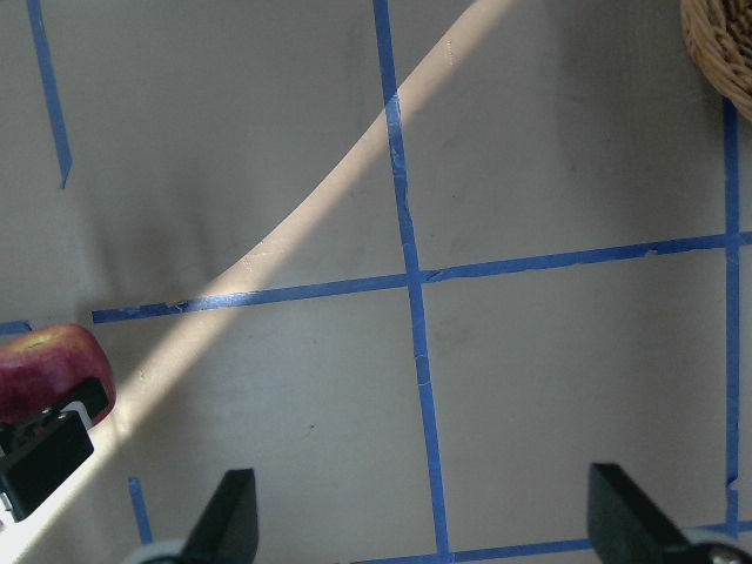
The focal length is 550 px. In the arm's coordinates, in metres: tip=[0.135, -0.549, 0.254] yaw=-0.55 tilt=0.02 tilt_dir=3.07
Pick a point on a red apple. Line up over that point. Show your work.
Red apple: at (51, 358)
Going straight down, the gripper lands at: (402, 316)
Error right in the image ≈ -0.227 m
Error up in the image ≈ -0.010 m
Image right, in the arm's axes = (cos(yaw), sin(yaw)) = (cos(-0.55), sin(-0.55)) = (0.853, -0.523)
Image up, in the arm's axes = (-sin(yaw), cos(yaw)) = (0.523, 0.853)
Move = error right · image right + error up · image up = -0.227 · (0.853, -0.523) + (-0.010) · (0.523, 0.853) = (-0.199, 0.110) m
Target = tip + move = (0.135, -0.549) + (-0.199, 0.110) = (-0.064, -0.439) m
Distance to move = √((-0.199)² + 0.110²) = 0.227 m
Lined up before the move (within 0.02 m)? 0.227 ≥ 0.02, so no
